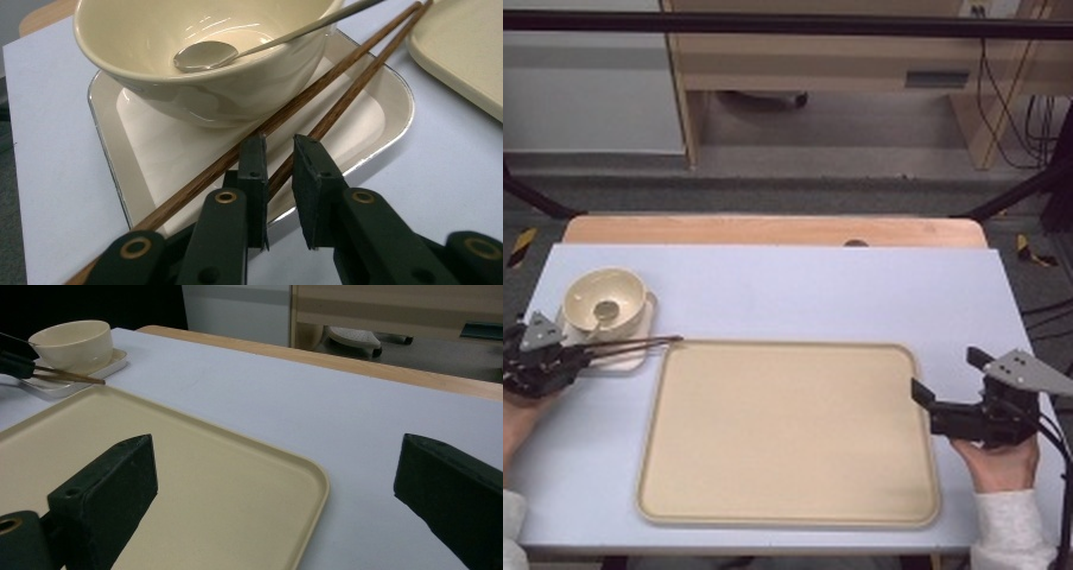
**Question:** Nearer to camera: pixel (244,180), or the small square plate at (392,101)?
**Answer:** pixel (244,180)

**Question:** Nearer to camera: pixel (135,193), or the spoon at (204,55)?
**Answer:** pixel (135,193)

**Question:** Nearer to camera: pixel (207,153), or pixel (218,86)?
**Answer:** pixel (218,86)

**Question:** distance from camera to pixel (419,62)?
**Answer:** 14.8 centimetres

